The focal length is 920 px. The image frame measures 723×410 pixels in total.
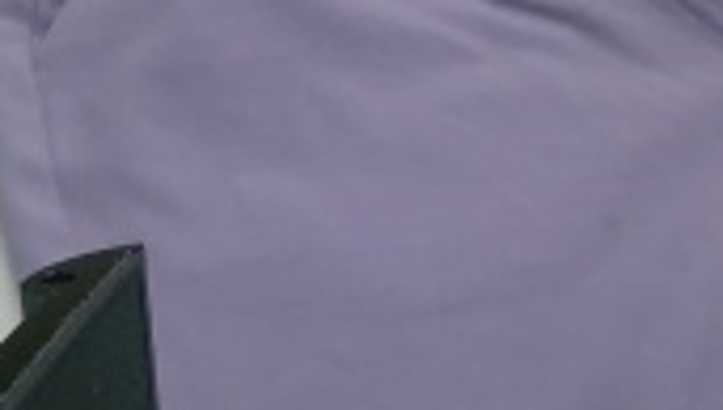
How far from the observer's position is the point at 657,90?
0.268 meters

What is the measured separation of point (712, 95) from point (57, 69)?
7.19 inches

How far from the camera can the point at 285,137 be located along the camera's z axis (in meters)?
0.227

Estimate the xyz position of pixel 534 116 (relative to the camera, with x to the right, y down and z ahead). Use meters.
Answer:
(0.046, -0.023, 0.248)

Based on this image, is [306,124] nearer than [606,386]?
No

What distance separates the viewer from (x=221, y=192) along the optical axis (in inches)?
8.17

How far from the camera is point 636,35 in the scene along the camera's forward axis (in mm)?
295

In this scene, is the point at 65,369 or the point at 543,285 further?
the point at 543,285

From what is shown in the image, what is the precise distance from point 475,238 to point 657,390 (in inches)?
2.06

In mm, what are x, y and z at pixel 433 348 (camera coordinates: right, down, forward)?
(14, 28, 177)

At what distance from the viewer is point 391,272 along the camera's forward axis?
0.193 m

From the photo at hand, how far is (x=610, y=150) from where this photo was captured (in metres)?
0.240

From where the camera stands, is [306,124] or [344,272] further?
[306,124]

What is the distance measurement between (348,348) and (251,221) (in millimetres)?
41

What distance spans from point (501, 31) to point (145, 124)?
117 mm

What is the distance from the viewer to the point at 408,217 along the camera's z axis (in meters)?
0.208

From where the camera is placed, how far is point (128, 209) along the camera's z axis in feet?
0.650

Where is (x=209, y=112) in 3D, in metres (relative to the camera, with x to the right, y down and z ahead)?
(-0.037, -0.023, 0.232)

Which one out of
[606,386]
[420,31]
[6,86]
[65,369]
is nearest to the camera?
[65,369]

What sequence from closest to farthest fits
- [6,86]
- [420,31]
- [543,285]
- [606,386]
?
[606,386]
[543,285]
[6,86]
[420,31]

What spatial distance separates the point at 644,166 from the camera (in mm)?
236

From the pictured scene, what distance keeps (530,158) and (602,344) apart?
0.064 m

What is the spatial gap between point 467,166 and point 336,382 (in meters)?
0.078
